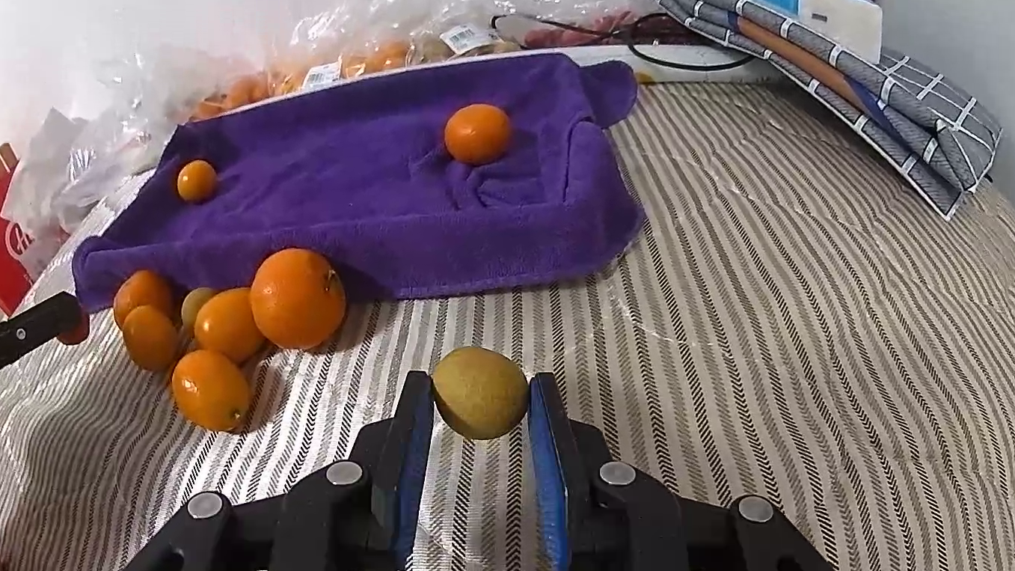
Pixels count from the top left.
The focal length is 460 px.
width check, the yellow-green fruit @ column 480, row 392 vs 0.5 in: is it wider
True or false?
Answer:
True
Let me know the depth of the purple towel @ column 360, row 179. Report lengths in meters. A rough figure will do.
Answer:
I'd say 0.28 m.
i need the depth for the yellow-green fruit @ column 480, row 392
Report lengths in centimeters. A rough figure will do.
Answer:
I'd say 11 cm.
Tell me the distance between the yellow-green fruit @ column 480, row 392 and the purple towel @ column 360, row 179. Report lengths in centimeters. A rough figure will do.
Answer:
They're about 21 cm apart.
